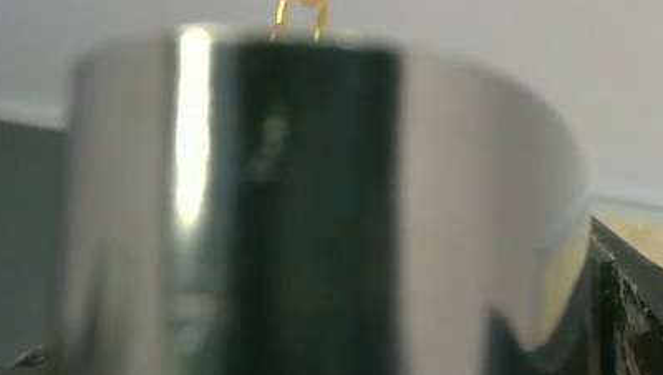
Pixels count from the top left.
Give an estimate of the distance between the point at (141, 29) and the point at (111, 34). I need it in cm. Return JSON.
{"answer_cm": 3.4}
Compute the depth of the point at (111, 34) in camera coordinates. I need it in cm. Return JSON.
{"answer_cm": 68.6}
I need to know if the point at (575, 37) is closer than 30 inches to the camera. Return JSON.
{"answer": true}
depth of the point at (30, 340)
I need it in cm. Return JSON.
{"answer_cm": 55.2}
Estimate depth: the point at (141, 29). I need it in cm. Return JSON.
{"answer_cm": 66.9}
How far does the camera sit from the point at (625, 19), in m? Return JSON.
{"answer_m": 0.511}
